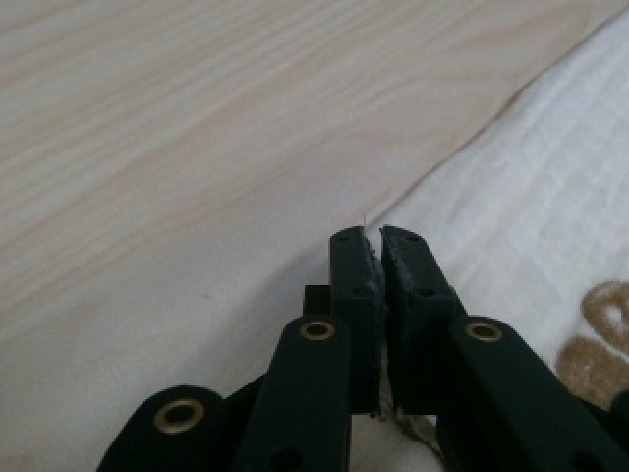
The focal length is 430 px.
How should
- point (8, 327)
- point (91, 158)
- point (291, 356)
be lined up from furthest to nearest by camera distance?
point (91, 158)
point (8, 327)
point (291, 356)

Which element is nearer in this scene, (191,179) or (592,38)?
(191,179)

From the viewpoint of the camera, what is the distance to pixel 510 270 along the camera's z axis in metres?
0.119

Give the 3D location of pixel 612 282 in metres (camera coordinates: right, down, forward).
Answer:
(0.086, 0.013, 0.117)

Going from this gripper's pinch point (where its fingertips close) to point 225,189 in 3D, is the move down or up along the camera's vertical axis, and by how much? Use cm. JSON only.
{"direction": "up", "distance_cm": 2.1}

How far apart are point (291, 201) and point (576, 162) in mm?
94

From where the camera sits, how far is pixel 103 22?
0.530 ft

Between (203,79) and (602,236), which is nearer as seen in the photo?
(602,236)

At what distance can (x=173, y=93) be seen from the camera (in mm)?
147

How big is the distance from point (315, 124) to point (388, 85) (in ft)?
0.102

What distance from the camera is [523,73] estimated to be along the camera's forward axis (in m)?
0.151

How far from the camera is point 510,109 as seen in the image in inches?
5.68

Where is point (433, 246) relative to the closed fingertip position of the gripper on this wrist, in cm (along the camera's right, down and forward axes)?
(1.8, -0.4, 0.6)

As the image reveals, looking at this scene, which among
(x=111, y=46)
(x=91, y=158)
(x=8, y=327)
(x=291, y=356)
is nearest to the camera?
(x=291, y=356)

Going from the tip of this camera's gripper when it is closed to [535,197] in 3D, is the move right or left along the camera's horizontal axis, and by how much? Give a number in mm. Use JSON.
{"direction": "right", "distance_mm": 53}

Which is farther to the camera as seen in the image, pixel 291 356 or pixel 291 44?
pixel 291 44

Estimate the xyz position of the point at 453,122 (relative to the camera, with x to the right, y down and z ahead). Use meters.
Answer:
(0.047, -0.038, 0.141)

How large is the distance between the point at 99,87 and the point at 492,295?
0.470ft

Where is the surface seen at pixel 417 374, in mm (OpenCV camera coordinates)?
(19, 25, 77)

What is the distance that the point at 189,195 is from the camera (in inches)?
5.11

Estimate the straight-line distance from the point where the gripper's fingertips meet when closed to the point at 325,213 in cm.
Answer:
2.3

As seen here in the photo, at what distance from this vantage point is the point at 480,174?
133 mm

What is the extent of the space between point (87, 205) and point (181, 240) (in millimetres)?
31

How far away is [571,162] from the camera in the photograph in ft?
0.442

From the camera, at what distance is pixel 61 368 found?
0.108 metres

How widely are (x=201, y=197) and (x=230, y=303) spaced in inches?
1.36

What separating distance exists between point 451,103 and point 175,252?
103 millimetres
